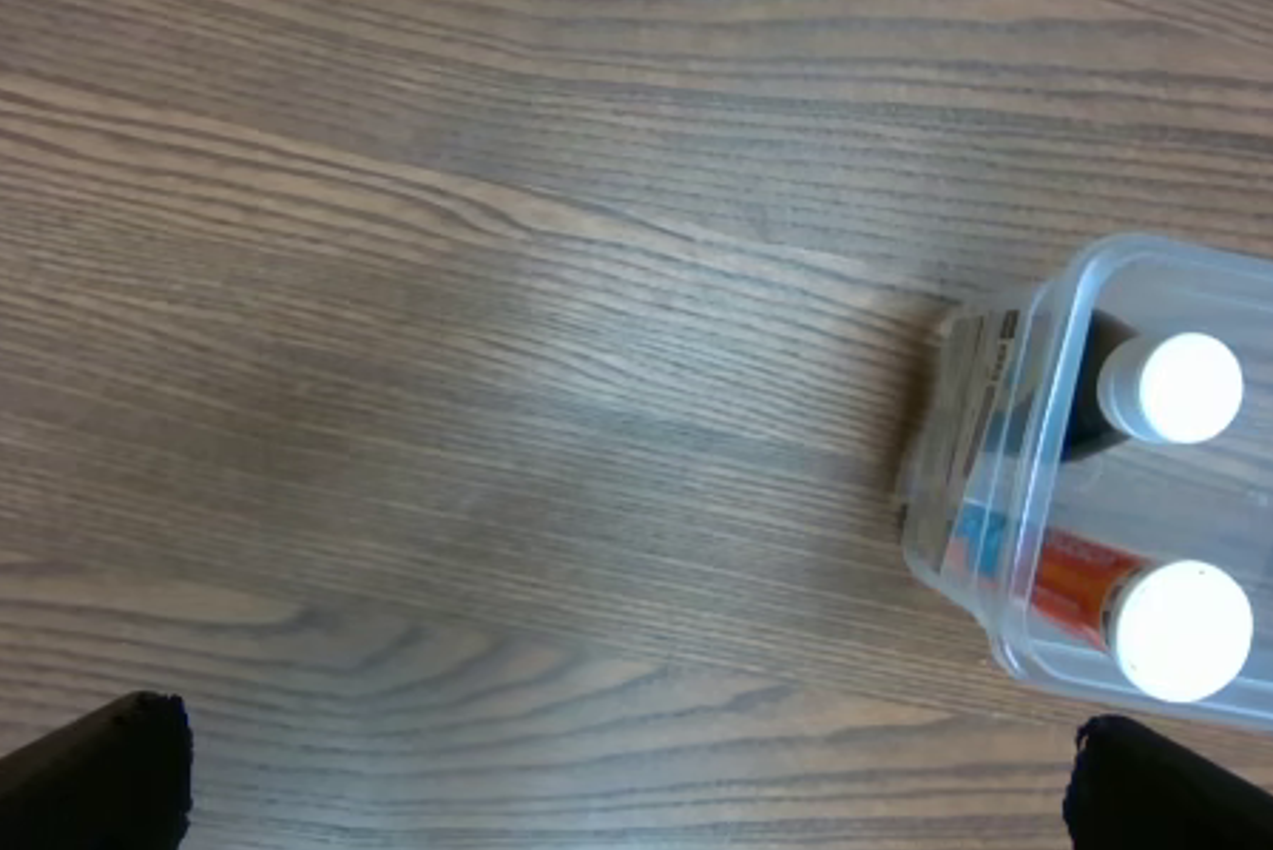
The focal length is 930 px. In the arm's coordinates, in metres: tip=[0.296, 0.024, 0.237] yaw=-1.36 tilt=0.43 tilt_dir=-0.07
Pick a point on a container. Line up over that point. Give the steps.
Container: at (1251, 501)
Spot straight below the gripper: (536, 485)
Gap right in the picture: about 0.290 m
Gap up in the picture: about -0.008 m
Picture right, in the arm's axes = (cos(yaw), sin(yaw)) = (cos(-1.36), sin(-1.36)) = (0.209, -0.978)
Picture up, in the arm's axes = (-sin(yaw), cos(yaw)) = (0.978, 0.209)
Move = gap right * picture right + gap up * picture up = 0.290 * (0.209, -0.978) + (-0.008) * (0.978, 0.209) = (0.053, -0.285) m
Target = tip + move = (0.296, 0.024) + (0.053, -0.285) = (0.349, -0.261) m
Distance to move = sqrt(0.053^2 + (-0.285)^2) = 0.290 m
Lined up to begin with (within 0.02 m)? 0.290 >= 0.02, so no
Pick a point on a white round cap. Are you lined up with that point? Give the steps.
White round cap: at (1180, 618)
Spot straight below the gripper: (536, 485)
Gap right in the picture: about 0.148 m
Gap up in the picture: about -0.017 m
Picture right, in the arm's axes = (cos(yaw), sin(yaw)) = (cos(-1.36), sin(-1.36)) = (0.209, -0.978)
Picture up, in the arm's axes = (-sin(yaw), cos(yaw)) = (0.978, 0.209)
Move = gap right * picture right + gap up * picture up = 0.148 * (0.209, -0.978) + (-0.017) * (0.978, 0.209) = (0.014, -0.148) m
Target = tip + move = (0.296, 0.024) + (0.014, -0.148) = (0.310, -0.124) m
Distance to move = sqrt(0.014^2 + (-0.148)^2) = 0.149 m
Lined up (within 0.02 m)? 0.149 >= 0.02, so no
